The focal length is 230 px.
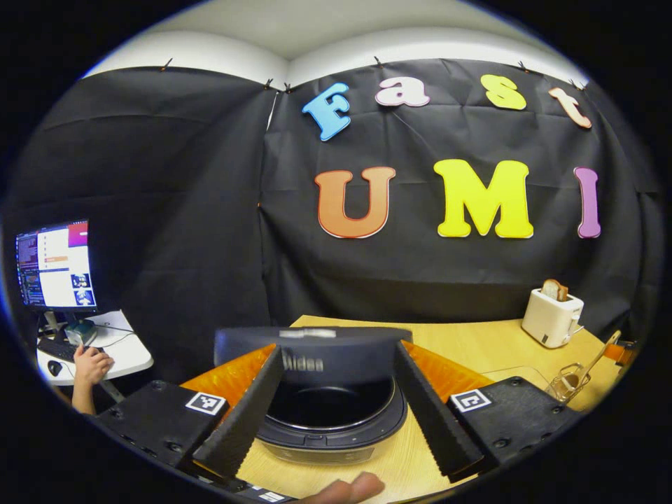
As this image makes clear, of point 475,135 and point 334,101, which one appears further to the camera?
point 334,101

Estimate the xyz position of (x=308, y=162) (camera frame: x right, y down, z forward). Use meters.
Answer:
(-0.108, -0.399, 0.803)

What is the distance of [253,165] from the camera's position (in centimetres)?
84.6

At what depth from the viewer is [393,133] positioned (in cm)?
66.5

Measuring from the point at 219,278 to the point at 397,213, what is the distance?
2.289 ft

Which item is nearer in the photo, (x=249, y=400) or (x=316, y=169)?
(x=249, y=400)

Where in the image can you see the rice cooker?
(330, 413)

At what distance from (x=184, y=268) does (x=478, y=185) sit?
106.5 centimetres

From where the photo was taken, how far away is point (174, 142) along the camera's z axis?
2.011ft

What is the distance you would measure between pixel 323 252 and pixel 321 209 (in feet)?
0.57

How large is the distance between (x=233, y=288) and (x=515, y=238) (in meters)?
1.02

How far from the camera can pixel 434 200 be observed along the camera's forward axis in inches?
24.71

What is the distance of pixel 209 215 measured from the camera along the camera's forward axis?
29.75 inches

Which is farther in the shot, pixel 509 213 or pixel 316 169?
pixel 316 169

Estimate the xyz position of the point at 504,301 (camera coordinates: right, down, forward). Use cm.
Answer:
(55.2, 18.1, 56.4)

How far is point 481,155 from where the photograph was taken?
54.1 centimetres

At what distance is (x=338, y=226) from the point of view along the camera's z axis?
76.3 cm

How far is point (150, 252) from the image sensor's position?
618 millimetres
